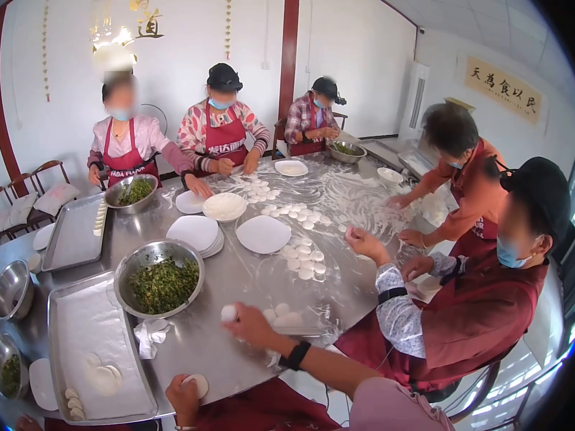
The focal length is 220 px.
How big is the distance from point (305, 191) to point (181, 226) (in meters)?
0.64

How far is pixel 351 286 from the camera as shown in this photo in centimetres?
70.0

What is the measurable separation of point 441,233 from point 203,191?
107.2 cm

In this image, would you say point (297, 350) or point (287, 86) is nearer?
point (297, 350)

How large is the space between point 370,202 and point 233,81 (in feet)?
3.14

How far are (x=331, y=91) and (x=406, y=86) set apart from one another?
21.111 feet

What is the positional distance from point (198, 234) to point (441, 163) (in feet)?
3.90

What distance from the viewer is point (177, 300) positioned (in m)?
0.54

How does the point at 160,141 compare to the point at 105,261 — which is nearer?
the point at 105,261

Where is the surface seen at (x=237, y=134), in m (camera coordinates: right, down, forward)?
(-0.305, -0.499, 1.274)

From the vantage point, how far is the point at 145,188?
0.94m

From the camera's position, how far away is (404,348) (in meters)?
0.35

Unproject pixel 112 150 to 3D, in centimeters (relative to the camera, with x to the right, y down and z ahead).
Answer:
(-92.0, -34.2, 85.6)

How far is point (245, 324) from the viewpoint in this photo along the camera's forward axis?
1.372 feet

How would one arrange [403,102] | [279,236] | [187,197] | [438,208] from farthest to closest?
[403,102] → [438,208] → [187,197] → [279,236]

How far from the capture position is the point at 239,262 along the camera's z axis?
725 mm

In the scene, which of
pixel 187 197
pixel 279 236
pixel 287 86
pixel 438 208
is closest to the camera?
pixel 279 236

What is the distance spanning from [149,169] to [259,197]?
0.68m

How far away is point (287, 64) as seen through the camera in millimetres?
2414

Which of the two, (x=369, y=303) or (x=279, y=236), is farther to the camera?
(x=279, y=236)

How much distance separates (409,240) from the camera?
2.983 feet

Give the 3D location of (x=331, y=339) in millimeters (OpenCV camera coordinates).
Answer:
(130, 348, 542)

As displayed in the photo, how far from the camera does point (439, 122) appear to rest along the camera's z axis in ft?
1.99
